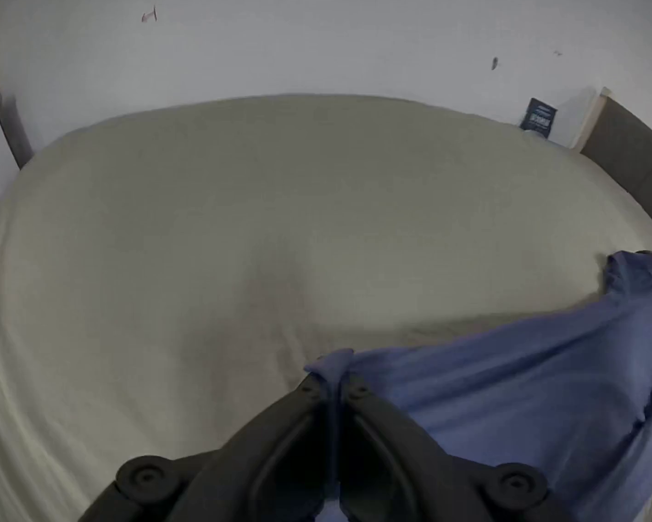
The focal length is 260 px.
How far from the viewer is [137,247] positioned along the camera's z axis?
22.6 centimetres

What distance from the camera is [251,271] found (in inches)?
8.54

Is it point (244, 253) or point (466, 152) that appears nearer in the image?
point (244, 253)

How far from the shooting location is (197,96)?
1.870 ft

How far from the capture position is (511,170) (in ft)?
1.314

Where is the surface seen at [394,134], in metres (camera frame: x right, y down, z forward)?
(0.123, -0.229, 0.426)

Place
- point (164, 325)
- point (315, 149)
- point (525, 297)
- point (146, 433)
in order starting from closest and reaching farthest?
point (146, 433) < point (164, 325) < point (525, 297) < point (315, 149)

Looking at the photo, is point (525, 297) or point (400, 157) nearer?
point (525, 297)

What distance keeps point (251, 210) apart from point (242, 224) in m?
0.023

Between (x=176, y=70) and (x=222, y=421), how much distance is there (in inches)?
30.85

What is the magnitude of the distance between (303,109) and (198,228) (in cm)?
38.0

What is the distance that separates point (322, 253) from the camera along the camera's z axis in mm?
235

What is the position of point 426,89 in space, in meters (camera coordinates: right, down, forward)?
(0.288, -0.507, 0.622)

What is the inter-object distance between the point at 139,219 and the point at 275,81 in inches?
21.48

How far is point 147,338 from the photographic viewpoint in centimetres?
17.0

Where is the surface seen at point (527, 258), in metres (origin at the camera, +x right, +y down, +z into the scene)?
(0.243, -0.005, 0.253)

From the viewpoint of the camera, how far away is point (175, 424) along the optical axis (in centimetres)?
13.4

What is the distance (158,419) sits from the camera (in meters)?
0.134

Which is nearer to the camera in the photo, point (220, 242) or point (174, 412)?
point (174, 412)

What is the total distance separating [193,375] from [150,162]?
350 mm

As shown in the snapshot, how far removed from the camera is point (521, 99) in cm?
62.4

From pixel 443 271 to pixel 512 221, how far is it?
0.556 ft

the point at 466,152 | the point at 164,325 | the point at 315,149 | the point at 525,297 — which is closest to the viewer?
the point at 164,325
